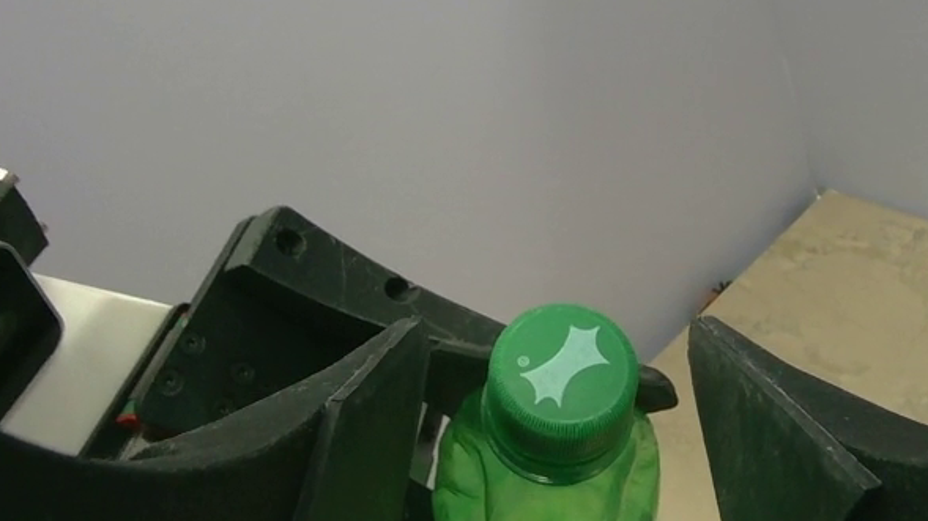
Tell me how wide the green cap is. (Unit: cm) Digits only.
2.9

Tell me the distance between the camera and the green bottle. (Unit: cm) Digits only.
13.3

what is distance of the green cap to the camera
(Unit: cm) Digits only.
13.6

